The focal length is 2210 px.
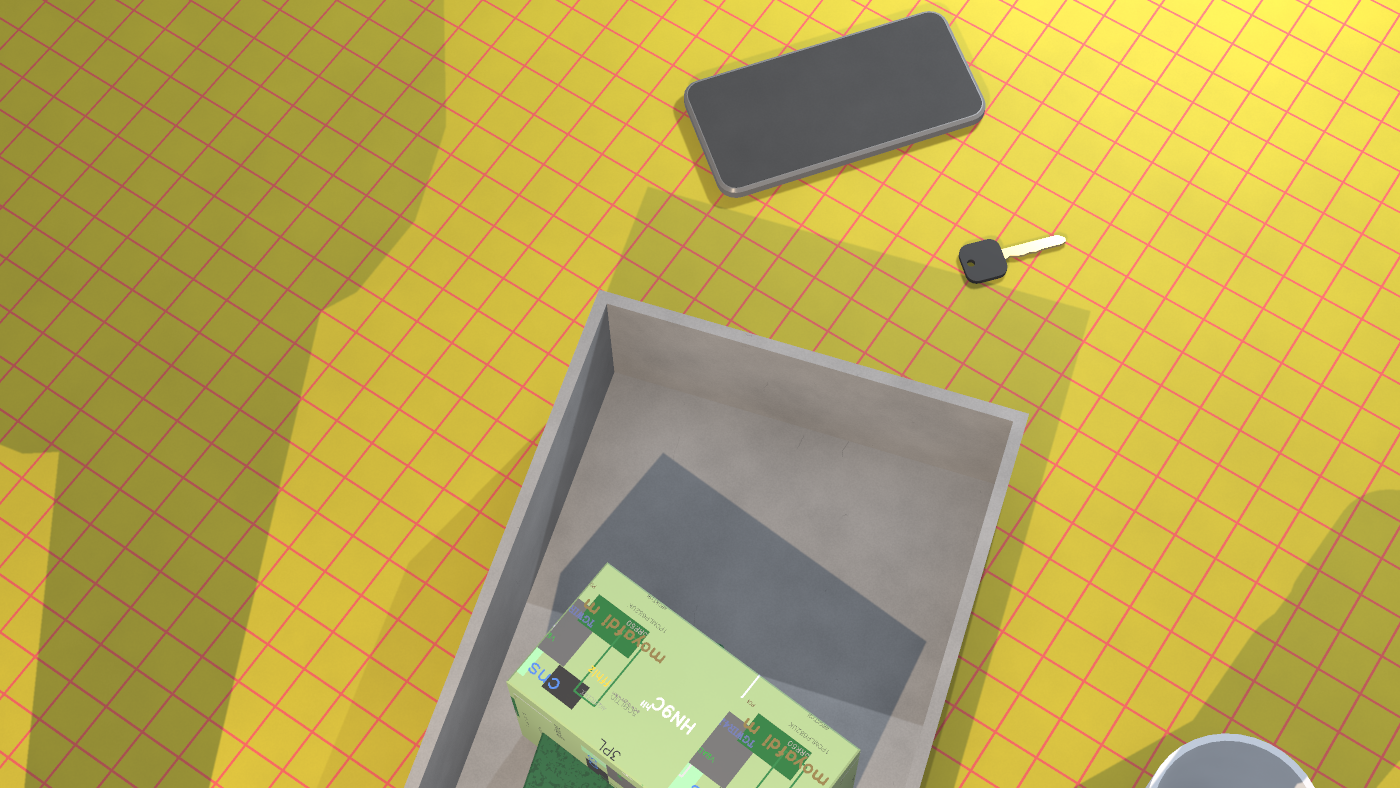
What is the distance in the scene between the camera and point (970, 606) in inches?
36.66

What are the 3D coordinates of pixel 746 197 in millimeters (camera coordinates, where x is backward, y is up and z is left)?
(-1102, 98, -23)

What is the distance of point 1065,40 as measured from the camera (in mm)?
1138

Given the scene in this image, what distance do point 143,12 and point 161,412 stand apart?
23.2 cm

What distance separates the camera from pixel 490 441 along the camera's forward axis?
1048 millimetres

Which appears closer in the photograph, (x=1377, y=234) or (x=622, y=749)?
(x=622, y=749)

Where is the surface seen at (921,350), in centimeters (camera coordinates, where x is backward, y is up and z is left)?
(-106.5, 2.1, -10.7)

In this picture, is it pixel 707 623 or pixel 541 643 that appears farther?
pixel 707 623

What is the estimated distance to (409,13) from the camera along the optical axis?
1.15 m

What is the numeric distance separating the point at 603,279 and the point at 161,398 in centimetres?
22.0

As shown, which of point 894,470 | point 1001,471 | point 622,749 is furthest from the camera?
point 894,470

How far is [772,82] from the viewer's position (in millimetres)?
1120

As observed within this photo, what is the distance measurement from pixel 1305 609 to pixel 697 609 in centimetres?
27.8

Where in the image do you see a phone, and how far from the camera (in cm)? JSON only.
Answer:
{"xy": [833, 104], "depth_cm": 111.4}

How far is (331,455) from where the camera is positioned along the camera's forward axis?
104.6 cm

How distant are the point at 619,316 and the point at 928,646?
20.5cm

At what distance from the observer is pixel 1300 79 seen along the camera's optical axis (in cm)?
112.7

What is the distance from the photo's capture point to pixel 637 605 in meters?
0.92
